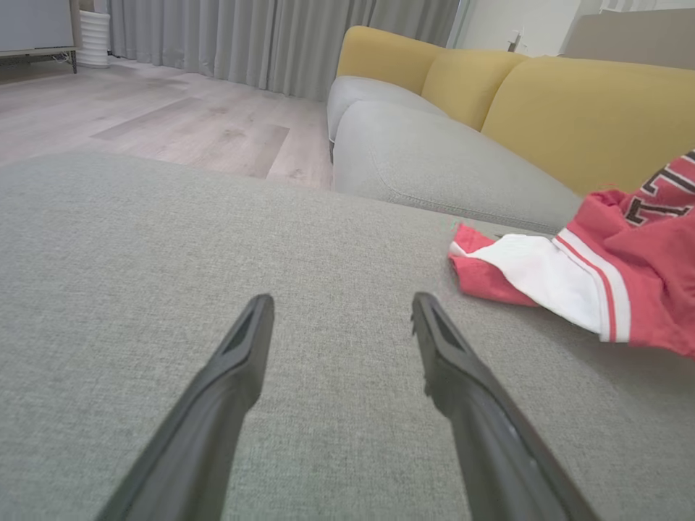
Operator: I need to know: is point (210,290) nearer the camera than point (69,53) is? Write 1 for yes and 0 for no.
Robot: 1
Operator: I need to know: is point (271,223) nearer the camera than point (484,17) is? Write 1 for yes and 0 for no.
Robot: 1
Operator: I need to know: is point (523,281) nearer the camera than point (464,444) is? Write 1 for yes and 0 for no.
Robot: 0
Operator: In this picture, how far from the camera is point (292,117)?
Robot: Roughly 2585 mm
Operator: How far is it from point (271,223) over to point (484,17)?
Robot: Roughly 3024 mm
Operator: Q: distance between point (292,117) and point (210,290)?
Robot: Roughly 2608 mm
